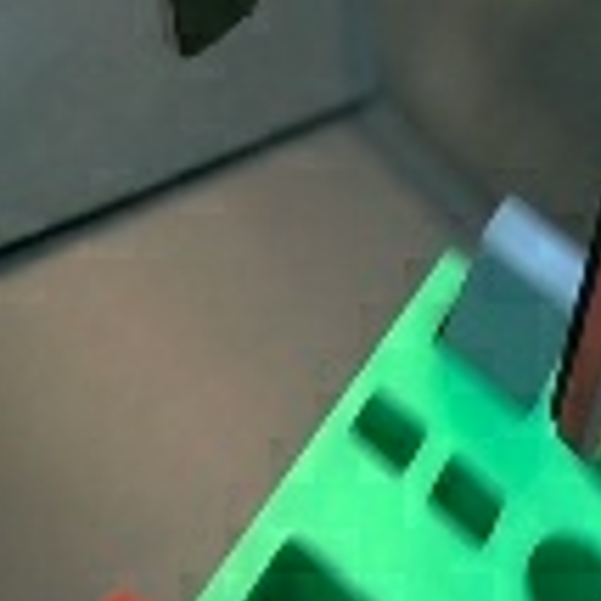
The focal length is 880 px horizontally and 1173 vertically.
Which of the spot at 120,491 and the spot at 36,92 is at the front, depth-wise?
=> The spot at 120,491.
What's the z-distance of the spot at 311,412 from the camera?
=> The camera is 431 millimetres from the spot at 311,412.
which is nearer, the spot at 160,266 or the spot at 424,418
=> The spot at 424,418 is closest.
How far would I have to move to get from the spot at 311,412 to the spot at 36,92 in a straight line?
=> 180 millimetres
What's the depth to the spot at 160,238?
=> About 471 millimetres from the camera.
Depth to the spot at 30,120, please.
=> Estimated at 439 millimetres.
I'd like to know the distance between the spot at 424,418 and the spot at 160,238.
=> The distance is about 170 millimetres.
